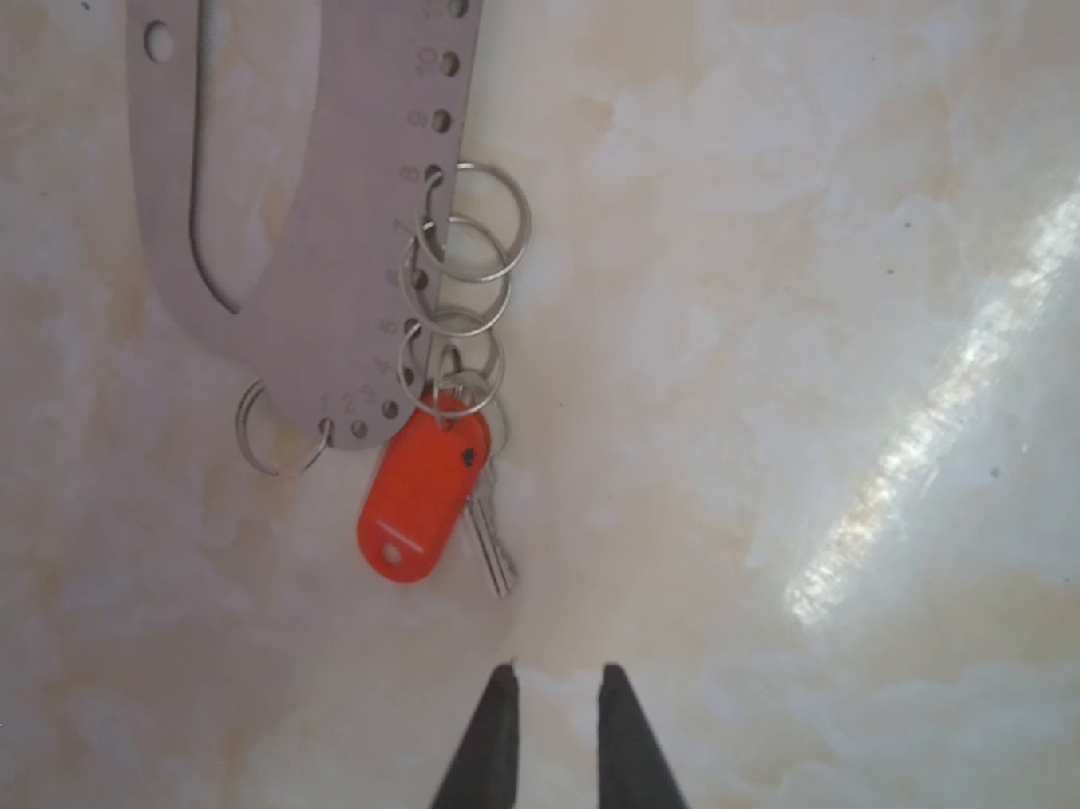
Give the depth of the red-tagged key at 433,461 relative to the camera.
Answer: 12.5 cm
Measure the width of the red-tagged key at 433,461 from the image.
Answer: 2.2 cm
